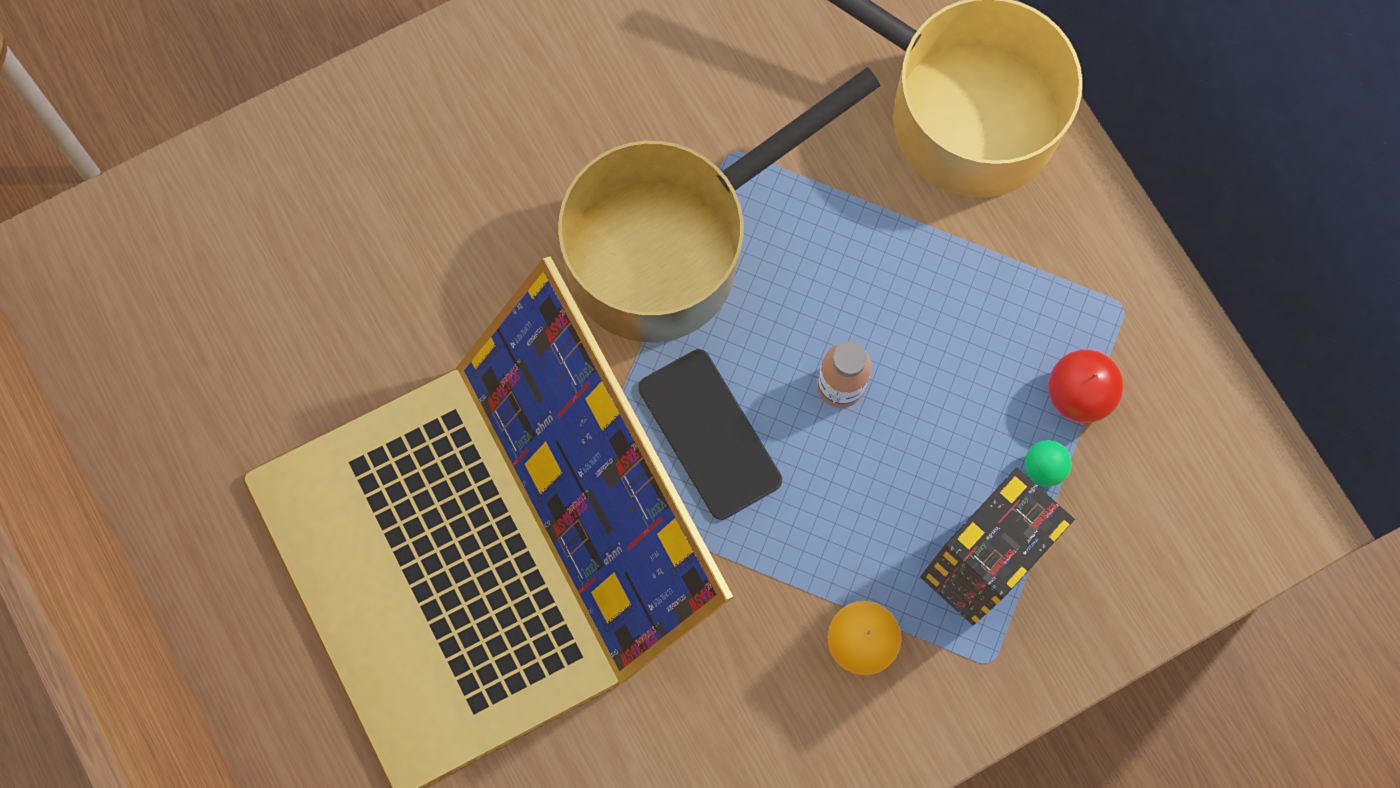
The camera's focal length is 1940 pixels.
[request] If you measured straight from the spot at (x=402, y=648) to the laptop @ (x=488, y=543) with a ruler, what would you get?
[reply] 0.12m
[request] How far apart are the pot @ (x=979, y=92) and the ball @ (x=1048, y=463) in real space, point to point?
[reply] 0.39m
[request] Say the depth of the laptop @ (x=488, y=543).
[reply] 1.78m
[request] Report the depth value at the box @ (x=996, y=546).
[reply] 1.64m
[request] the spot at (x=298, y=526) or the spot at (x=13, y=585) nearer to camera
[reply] The spot at (x=13, y=585)
